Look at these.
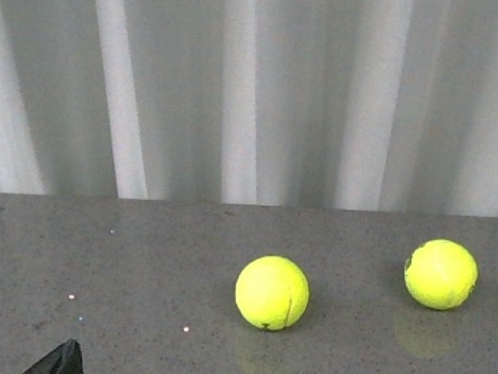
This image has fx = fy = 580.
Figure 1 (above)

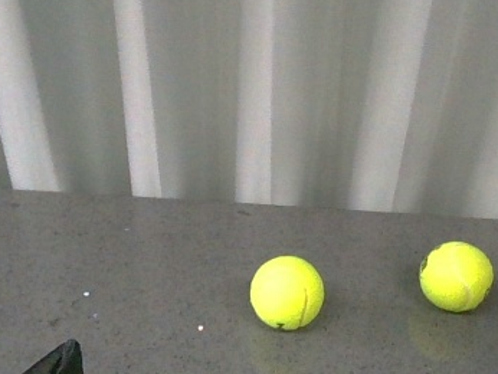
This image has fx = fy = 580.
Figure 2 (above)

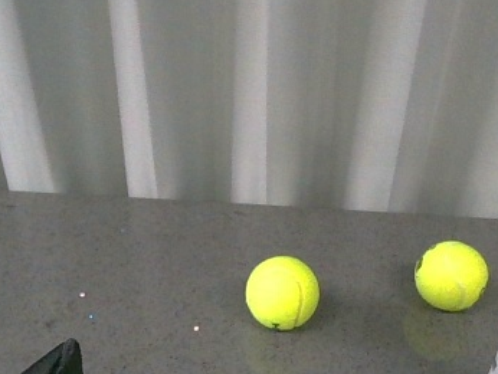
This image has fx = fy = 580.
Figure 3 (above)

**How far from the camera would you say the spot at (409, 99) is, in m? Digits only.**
0.673

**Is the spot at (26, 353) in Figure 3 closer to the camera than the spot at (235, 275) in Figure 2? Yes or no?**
yes

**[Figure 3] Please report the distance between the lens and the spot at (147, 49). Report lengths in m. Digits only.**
0.659

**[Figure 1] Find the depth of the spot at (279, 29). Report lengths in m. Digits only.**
0.650

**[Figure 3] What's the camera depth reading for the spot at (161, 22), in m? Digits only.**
0.653

